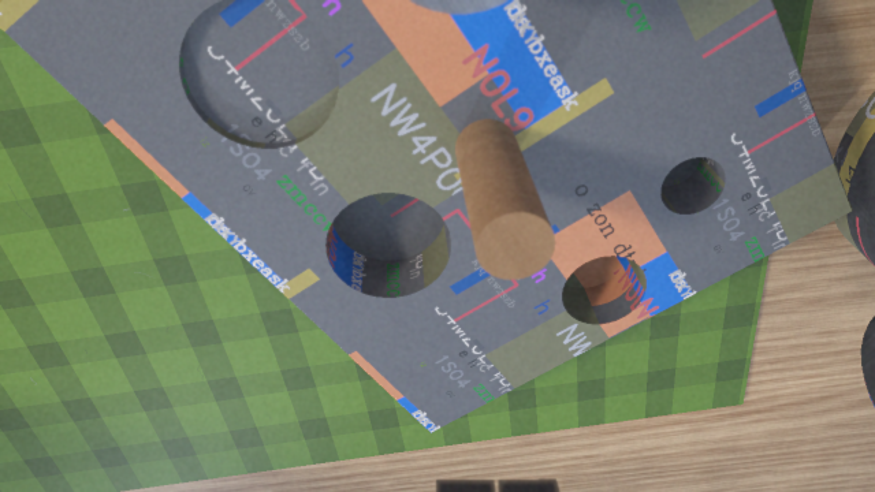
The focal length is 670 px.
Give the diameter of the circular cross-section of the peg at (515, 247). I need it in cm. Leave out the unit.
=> 1.6
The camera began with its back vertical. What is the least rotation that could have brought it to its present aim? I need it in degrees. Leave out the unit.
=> 57
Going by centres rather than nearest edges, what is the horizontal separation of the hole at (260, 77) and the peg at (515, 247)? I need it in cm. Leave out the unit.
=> 6.0
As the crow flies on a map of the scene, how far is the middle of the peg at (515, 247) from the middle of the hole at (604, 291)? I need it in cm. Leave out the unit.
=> 6.3
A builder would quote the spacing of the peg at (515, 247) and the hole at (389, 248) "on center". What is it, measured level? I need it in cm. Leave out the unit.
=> 4.1
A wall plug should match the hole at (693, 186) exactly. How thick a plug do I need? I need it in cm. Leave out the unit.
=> 1.8
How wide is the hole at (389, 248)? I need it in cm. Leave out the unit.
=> 3.6
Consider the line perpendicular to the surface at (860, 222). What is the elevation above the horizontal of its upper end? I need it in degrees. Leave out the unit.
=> 1
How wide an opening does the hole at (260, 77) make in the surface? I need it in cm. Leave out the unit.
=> 3.8
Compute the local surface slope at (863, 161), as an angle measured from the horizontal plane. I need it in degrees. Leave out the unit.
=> 89
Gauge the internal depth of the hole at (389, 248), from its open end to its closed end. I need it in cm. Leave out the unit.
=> 2.0
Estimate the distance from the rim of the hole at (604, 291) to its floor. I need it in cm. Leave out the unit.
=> 2.0
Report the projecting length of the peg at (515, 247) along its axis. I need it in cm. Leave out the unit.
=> 4.8
